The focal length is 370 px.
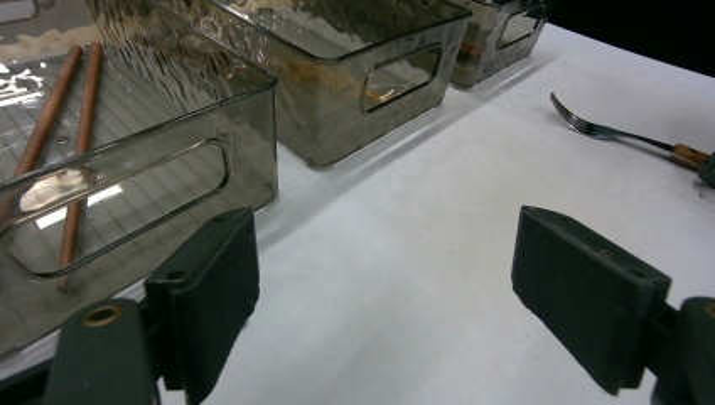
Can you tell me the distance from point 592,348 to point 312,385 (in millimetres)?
111

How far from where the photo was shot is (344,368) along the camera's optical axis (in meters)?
0.158

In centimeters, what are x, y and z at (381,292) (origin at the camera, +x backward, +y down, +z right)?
(-18.6, 4.6, 1.2)

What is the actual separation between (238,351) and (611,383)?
136mm

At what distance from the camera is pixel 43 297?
0.139m

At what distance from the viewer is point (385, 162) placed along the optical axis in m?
0.259

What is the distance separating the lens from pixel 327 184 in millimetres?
237

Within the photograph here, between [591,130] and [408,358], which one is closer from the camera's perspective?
[408,358]

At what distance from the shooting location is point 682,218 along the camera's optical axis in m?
0.251

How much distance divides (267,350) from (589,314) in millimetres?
128

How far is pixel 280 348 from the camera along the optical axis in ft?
0.527

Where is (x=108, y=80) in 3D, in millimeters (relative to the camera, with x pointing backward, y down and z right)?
(-289, -98, -198)

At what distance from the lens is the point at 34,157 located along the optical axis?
0.709 ft

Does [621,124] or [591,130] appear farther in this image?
[621,124]

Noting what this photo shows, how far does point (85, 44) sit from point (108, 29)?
40mm

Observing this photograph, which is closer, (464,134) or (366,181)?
(366,181)

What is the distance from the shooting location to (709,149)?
32.1cm

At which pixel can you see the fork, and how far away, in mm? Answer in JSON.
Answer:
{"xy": [602, 130], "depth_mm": 312}
